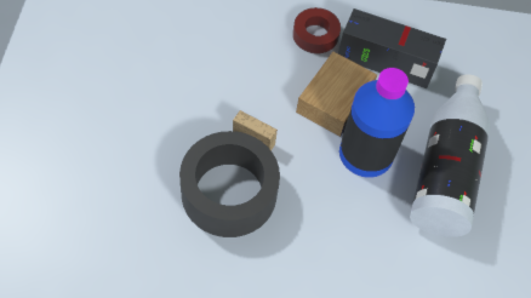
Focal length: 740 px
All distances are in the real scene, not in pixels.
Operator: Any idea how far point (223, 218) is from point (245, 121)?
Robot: 0.131 metres
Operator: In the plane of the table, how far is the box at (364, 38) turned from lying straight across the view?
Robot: 21 deg
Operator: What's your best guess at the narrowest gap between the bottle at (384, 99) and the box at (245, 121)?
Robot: 0.076 metres
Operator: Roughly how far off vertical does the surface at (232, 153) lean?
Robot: 0 deg
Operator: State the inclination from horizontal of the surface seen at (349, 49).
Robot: 90 deg
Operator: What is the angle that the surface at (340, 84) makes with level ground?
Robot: 0 deg
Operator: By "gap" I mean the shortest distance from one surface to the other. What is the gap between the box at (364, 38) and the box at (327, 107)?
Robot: 0.017 metres
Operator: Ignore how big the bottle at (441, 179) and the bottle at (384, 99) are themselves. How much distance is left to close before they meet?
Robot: 0.029 metres
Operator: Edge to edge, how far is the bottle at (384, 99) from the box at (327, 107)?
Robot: 0.004 metres
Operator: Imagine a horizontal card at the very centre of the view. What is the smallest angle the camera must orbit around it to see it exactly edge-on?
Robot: 60 deg
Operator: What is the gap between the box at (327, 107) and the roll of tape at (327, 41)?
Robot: 0.023 metres
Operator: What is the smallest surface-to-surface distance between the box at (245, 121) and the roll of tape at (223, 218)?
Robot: 0.013 metres
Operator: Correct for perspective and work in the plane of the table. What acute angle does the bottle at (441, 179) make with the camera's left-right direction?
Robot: 73 deg
